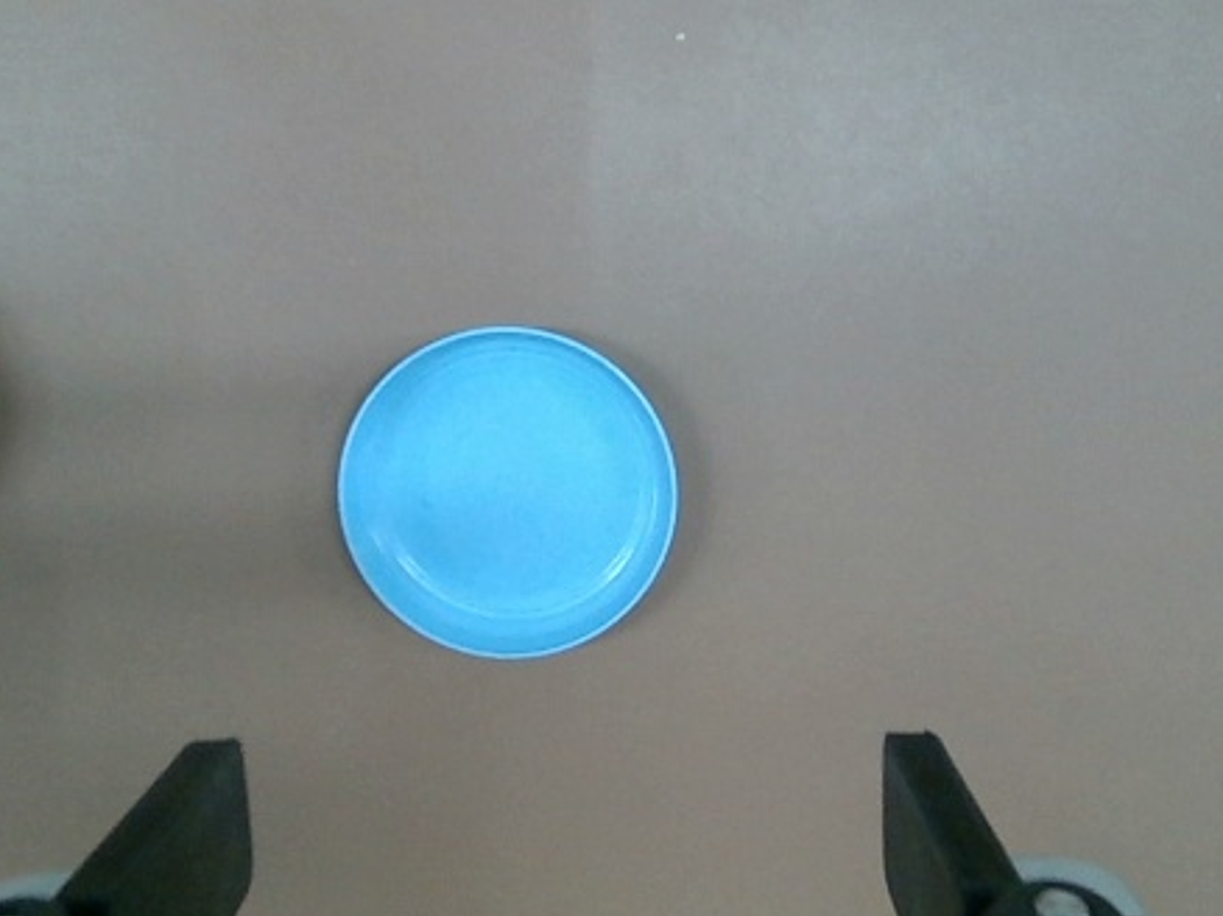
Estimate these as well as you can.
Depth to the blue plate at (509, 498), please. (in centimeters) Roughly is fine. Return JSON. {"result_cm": 65}
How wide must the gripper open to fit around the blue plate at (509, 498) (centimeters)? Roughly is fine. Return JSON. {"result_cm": 20}
